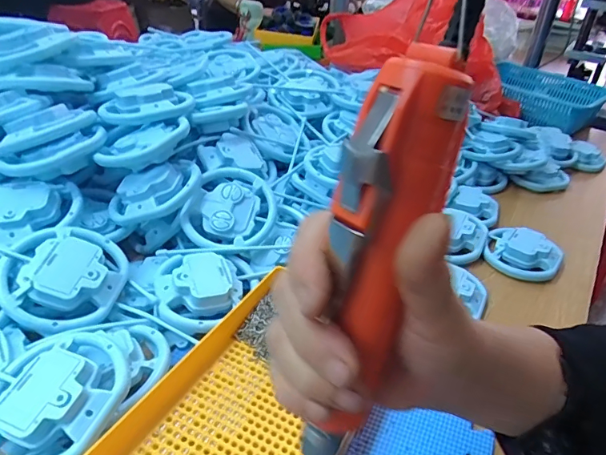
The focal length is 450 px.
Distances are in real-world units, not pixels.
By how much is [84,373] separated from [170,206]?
203 millimetres

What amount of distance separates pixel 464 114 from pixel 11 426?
35.1 cm

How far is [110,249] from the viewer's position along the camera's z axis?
480 millimetres

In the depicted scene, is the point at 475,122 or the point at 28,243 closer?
the point at 28,243

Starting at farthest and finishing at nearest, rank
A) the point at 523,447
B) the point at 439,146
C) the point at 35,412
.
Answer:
1. the point at 35,412
2. the point at 523,447
3. the point at 439,146

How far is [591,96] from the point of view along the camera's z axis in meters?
1.134

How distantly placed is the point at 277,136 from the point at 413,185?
50.0cm

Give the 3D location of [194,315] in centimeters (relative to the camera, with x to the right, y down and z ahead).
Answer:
(-10.4, 8.5, 45.5)

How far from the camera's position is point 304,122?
65.8 centimetres

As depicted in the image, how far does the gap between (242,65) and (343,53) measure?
1.612 ft

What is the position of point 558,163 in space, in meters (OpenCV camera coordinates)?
(0.481, -0.122, 0.807)

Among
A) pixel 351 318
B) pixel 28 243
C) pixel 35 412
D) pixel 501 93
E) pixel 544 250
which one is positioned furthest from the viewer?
pixel 501 93

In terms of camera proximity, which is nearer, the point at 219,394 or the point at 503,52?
the point at 219,394

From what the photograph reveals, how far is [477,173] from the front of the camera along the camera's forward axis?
0.742 meters

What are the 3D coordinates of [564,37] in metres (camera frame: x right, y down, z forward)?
(1.386, -1.009, 2.264)

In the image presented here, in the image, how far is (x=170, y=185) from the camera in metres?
0.512

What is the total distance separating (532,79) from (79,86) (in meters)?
1.136

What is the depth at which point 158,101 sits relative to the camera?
0.541m

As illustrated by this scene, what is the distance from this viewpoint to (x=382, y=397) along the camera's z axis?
21.7 cm

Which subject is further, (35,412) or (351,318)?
(35,412)

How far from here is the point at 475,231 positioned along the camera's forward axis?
588 mm

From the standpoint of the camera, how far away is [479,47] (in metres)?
0.994

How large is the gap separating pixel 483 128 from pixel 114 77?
0.584 m
